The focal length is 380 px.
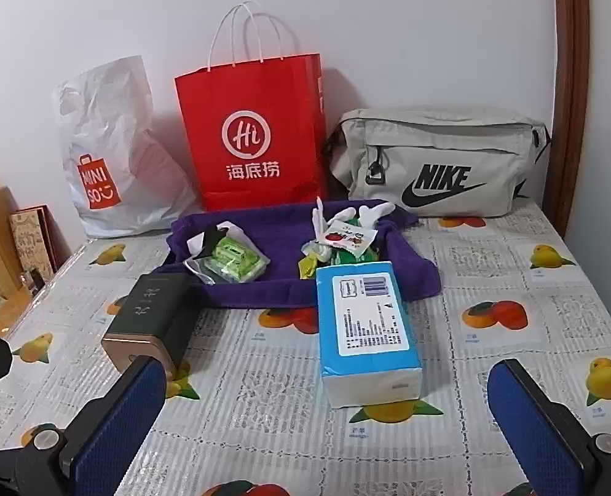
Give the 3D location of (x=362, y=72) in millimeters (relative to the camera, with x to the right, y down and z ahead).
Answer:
(104, -331, 651)

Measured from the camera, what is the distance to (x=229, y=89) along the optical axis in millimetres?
572

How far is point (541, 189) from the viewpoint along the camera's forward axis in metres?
0.719

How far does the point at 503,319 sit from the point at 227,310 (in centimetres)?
34.7

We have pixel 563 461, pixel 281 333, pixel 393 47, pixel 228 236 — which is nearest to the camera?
pixel 563 461

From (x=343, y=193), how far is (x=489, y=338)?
0.411 meters

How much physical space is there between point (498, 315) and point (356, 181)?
33.5 centimetres

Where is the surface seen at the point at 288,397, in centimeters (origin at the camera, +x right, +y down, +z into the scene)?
(-1.8, 15.1, 36.2)

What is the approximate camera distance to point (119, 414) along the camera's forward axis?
0.082 m

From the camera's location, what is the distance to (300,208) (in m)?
0.632

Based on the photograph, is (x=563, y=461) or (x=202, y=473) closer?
(x=563, y=461)

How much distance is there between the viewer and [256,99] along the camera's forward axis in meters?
0.577

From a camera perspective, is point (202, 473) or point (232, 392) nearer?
point (202, 473)

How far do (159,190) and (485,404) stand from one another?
1.973 feet

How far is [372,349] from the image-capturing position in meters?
0.329

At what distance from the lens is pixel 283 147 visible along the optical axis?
24.18 inches

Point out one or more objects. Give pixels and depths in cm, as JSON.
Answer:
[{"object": "tissue pack", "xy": [370, 330], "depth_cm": 34.8}, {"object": "towel", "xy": [281, 258], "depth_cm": 56.3}]

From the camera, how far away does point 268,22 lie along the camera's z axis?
2.019 feet
